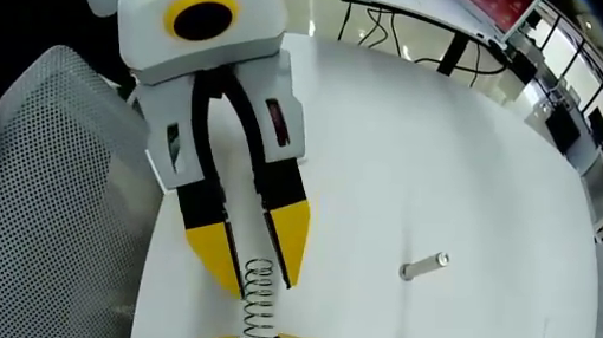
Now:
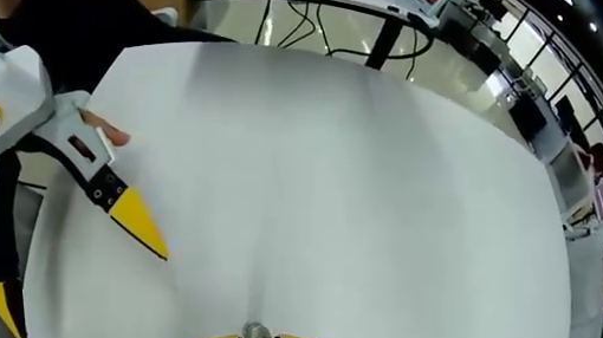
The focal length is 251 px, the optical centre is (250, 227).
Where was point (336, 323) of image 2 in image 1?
[456, 271]
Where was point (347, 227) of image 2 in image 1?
[455, 200]
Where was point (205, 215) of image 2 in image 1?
[363, 178]
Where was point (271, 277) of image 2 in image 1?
[415, 231]
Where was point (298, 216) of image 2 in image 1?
[426, 188]
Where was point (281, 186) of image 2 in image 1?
[412, 163]
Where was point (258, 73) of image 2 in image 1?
[372, 73]
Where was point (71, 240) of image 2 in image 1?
[230, 190]
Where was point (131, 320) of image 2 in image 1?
[306, 265]
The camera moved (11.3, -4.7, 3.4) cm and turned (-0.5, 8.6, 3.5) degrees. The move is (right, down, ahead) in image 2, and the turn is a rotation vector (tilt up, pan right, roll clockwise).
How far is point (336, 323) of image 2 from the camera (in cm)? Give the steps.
In image 1: (456, 271)
Lens distortion: too large to triangulate
Depth by eye ~ 18.7 cm
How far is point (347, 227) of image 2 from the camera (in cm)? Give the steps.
In image 1: (455, 200)
Lens distortion: too large to triangulate
Depth by eye ~ 21.6 cm
